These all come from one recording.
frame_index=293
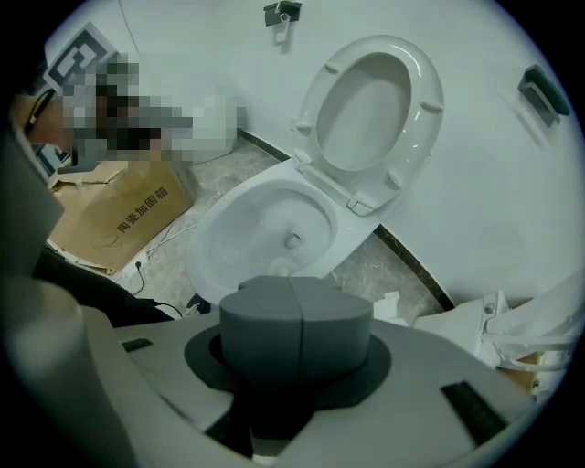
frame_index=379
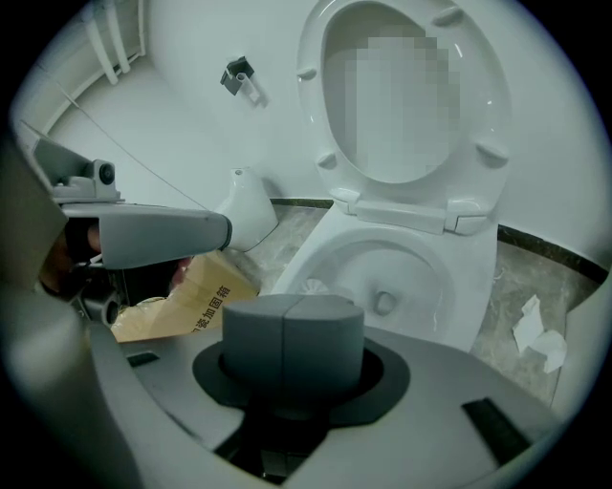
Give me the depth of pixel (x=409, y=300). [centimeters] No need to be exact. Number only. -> 31
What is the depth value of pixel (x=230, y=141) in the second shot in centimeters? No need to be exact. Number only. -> 112
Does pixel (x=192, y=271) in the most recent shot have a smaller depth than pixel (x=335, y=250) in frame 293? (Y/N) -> N
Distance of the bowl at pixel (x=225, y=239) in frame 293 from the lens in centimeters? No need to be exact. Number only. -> 37
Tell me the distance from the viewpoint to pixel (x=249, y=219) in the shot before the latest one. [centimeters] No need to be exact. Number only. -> 46
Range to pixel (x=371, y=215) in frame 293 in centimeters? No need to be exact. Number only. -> 38
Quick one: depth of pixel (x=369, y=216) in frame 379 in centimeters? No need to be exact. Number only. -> 28
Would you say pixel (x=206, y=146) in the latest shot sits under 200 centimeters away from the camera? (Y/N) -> Y
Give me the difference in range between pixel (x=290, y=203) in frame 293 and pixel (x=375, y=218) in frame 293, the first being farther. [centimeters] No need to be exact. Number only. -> 15
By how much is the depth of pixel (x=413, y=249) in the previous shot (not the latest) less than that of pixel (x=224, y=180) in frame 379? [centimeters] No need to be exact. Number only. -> 83
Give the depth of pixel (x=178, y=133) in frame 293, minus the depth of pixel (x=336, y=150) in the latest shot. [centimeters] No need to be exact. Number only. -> 46
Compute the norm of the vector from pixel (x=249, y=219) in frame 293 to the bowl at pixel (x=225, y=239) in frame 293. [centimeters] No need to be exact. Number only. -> 12
